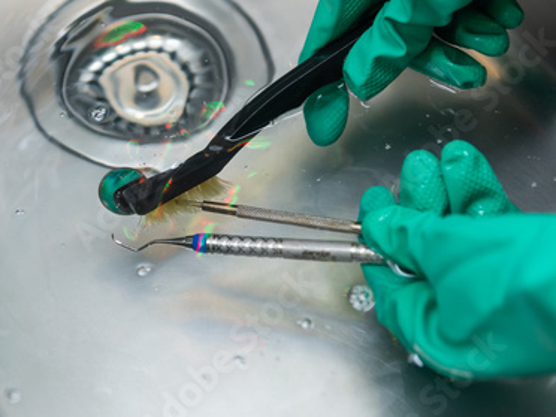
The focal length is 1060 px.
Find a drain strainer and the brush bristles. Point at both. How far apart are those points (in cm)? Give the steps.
Drain strainer: at (139, 69), depth ≈ 48.8 cm
Brush bristles: at (187, 201), depth ≈ 43.3 cm
Gap across the image ≈ 6.3 cm
Depth gap = 48.8 − 43.3 = 5.5 cm
Distance = √(gap across the image² + depth gap²) = √(6.3² + 5.5²) = 8.4 cm
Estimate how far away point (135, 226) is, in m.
0.440
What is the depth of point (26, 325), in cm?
42.4
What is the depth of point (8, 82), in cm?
48.1
